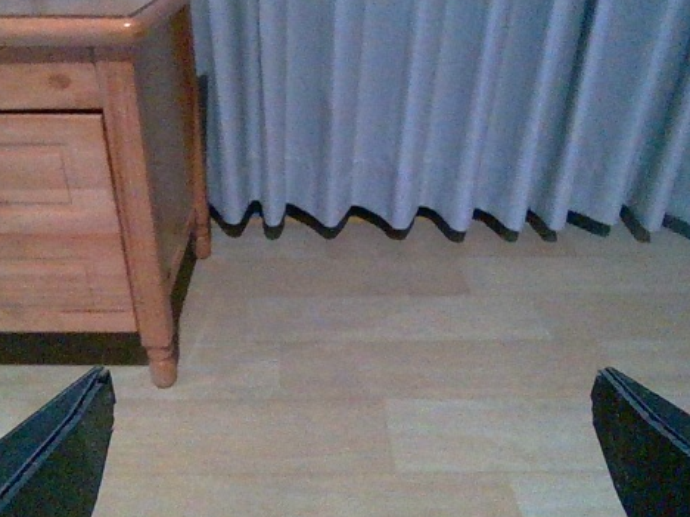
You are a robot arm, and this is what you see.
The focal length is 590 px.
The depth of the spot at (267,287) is 107 cm.
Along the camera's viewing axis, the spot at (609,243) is 126 cm out.
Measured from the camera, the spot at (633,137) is 106 cm away.
